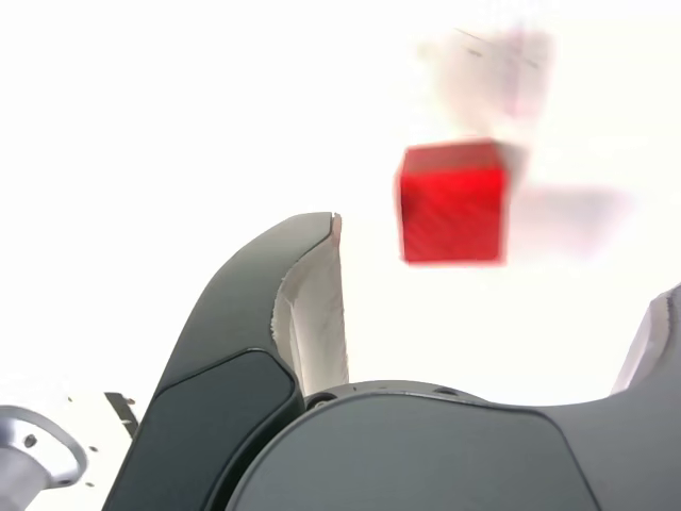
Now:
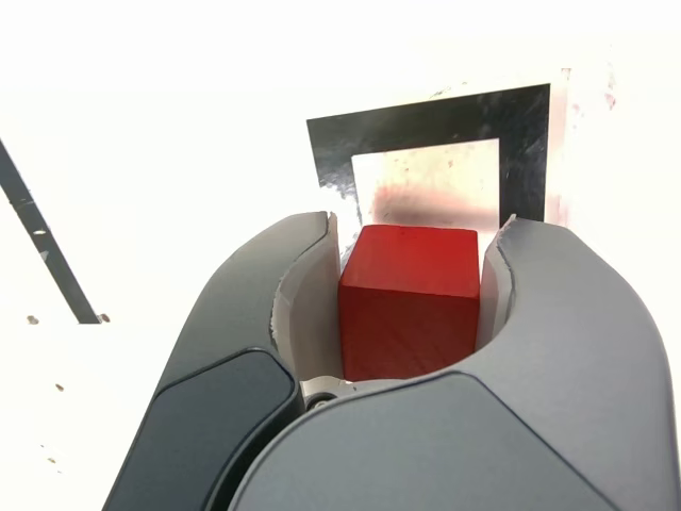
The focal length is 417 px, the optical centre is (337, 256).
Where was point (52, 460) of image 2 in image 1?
out of view
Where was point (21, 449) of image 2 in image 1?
out of view
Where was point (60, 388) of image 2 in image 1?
out of view
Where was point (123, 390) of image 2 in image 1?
out of view
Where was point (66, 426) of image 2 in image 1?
out of view
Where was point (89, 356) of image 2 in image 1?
out of view
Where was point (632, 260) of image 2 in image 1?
out of view
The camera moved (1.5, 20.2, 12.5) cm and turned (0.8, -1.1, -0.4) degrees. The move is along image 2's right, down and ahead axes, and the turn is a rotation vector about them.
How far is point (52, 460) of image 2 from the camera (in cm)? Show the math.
Match in image 1: out of view, so can't triangulate
Depth ≈ 38.5 cm
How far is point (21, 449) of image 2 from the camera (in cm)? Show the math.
Match in image 1: out of view, so can't triangulate
Depth ≈ 38.9 cm
